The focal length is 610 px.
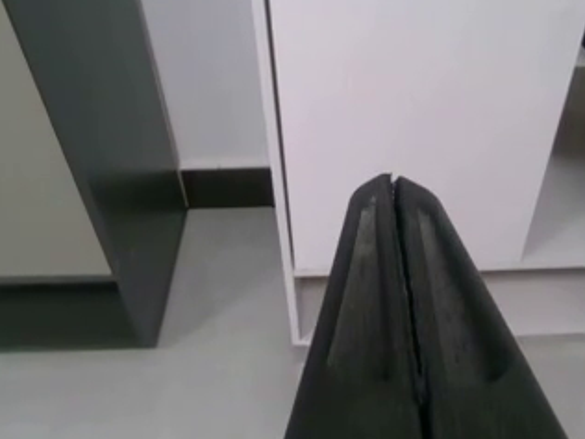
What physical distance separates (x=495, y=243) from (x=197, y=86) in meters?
0.430

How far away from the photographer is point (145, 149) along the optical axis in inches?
28.80

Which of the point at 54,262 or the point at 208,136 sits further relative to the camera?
the point at 208,136

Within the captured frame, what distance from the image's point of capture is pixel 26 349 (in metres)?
0.756

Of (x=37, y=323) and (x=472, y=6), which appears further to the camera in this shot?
(x=37, y=323)

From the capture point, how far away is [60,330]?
2.470 ft

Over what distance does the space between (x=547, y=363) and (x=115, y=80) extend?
577 mm

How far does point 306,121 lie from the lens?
0.511 m

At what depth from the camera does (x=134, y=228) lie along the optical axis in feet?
2.273

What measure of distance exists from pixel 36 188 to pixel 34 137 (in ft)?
0.190

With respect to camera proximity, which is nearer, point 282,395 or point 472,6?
point 472,6

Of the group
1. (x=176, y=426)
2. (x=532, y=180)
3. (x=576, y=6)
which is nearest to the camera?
(x=576, y=6)

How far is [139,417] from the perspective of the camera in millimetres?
701

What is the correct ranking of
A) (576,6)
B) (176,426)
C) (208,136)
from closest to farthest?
(576,6) < (176,426) < (208,136)

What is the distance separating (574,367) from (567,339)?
0.041m

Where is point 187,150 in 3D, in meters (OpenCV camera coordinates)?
(-0.146, -0.095, 0.876)

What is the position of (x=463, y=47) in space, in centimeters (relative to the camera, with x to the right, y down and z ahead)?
(13.1, -13.2, 46.2)

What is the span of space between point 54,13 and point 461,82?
1.102 feet

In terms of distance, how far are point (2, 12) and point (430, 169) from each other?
0.356 m

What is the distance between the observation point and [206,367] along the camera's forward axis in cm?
73.8

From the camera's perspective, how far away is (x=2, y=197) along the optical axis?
22.79 inches

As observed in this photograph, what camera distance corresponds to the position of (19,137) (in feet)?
1.741

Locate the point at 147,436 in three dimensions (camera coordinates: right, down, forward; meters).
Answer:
(-0.159, 0.238, 0.684)
